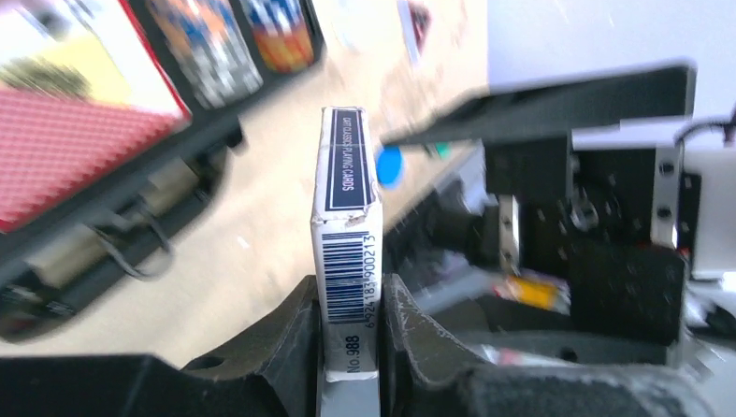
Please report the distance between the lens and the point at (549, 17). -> It's 60.6 cm away.
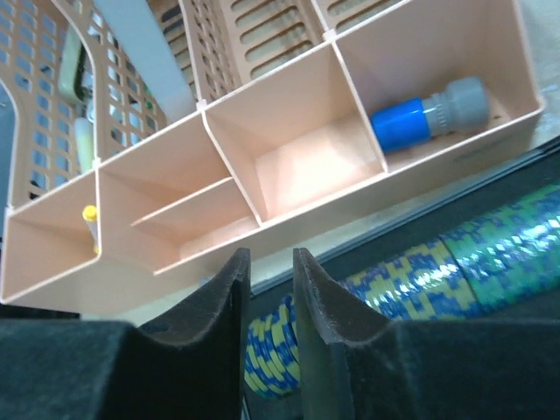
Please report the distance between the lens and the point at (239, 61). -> It's 33.8 cm away.
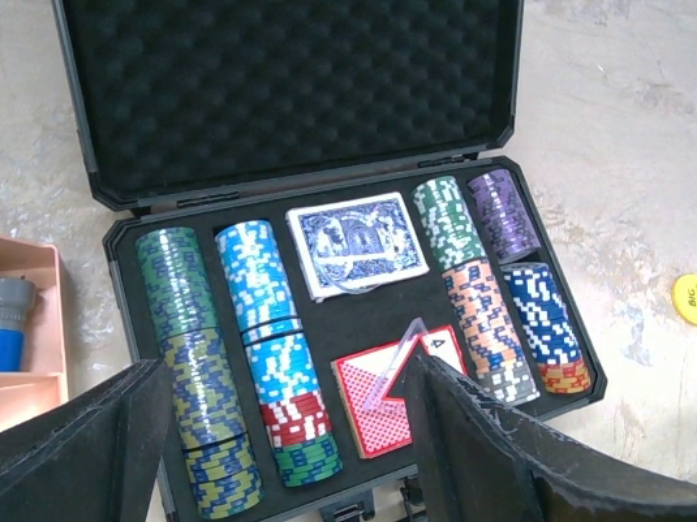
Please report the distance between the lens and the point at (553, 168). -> It's 56.1 cm away.
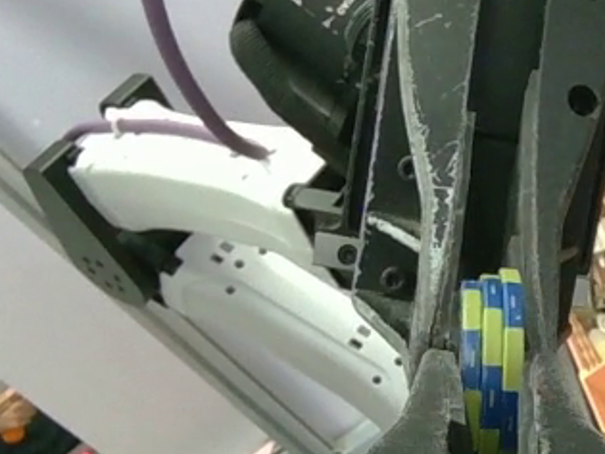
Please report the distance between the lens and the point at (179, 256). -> It's 54.6 cm away.
